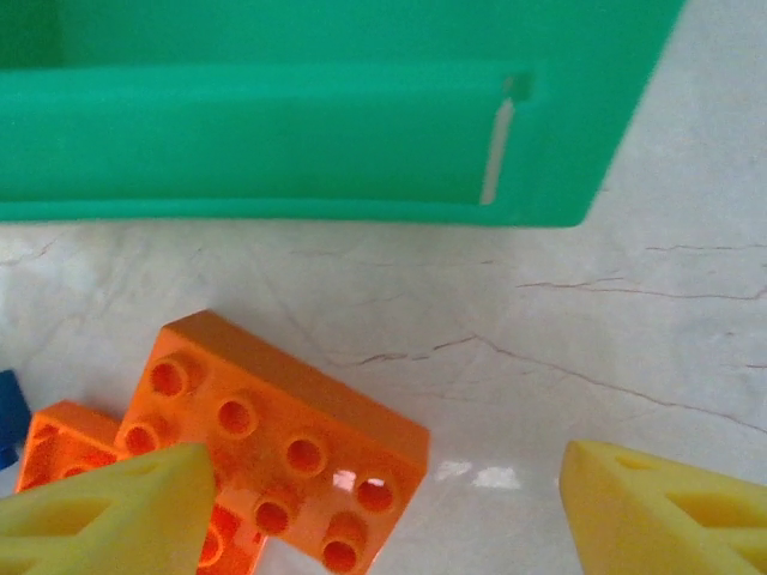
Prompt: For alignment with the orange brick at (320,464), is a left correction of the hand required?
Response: Yes.

